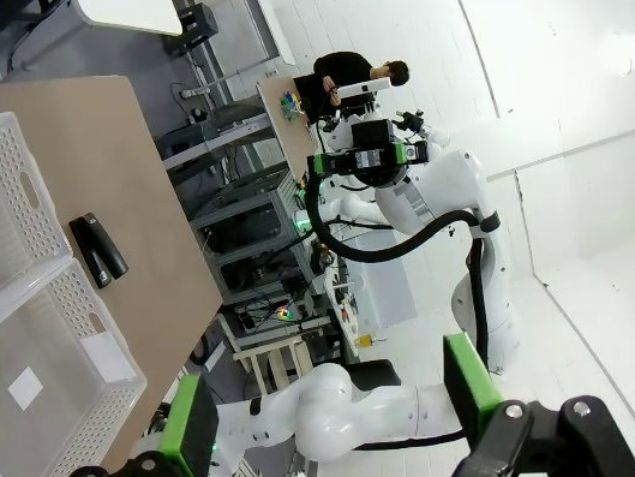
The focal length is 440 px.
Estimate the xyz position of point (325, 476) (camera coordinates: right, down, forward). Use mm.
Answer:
(59, 1595, 2630)

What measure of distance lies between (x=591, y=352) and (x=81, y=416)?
124.80 inches

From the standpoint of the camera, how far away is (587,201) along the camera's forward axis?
3523mm

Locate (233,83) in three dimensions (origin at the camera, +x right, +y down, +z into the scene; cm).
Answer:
(-74.4, -137.6, 366.0)

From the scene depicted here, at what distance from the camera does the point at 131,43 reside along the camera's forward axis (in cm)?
259.5

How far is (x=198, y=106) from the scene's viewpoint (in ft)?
11.090

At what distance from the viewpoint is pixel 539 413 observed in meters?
0.096

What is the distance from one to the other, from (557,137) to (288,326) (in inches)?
109.59

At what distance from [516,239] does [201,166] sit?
2871mm

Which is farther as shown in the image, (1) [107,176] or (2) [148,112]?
(2) [148,112]

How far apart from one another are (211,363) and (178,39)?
2.401m

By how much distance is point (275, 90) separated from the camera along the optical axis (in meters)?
2.400

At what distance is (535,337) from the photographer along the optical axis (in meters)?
3.133

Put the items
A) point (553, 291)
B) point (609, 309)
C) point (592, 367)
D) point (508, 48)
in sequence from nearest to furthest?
point (592, 367)
point (609, 309)
point (508, 48)
point (553, 291)

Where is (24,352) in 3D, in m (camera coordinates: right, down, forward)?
(-0.373, 0.145, 0.454)

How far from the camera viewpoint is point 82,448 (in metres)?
0.455

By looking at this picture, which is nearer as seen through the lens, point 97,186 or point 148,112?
point 97,186

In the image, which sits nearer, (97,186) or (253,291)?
(97,186)

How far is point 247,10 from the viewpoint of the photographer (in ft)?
11.013

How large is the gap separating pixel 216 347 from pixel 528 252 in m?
2.952

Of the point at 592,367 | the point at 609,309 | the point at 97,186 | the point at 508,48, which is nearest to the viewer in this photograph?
the point at 97,186

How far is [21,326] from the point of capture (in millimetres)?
462

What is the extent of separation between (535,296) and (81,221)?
3874 mm
